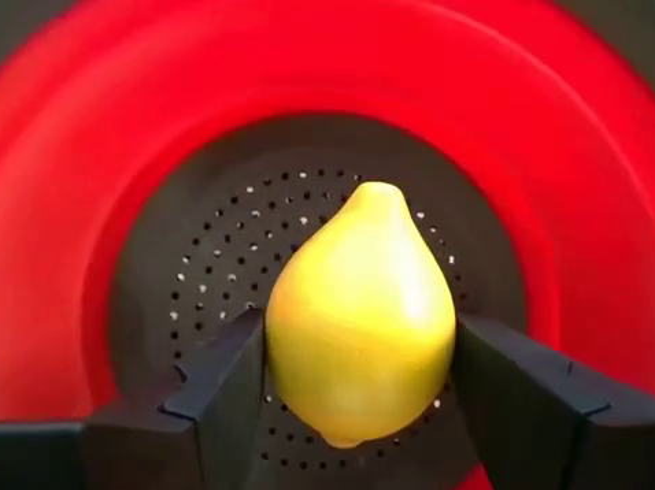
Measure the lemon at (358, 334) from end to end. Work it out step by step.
Real size ≈ 4.6 cm
Edge pixels: (288, 408), (433, 256)
Size in pixels = sqrt((433 - 288)^2 + (408 - 256)^2) = 210 px
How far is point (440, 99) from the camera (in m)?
0.133
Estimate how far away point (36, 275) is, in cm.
11.0
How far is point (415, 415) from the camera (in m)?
0.096
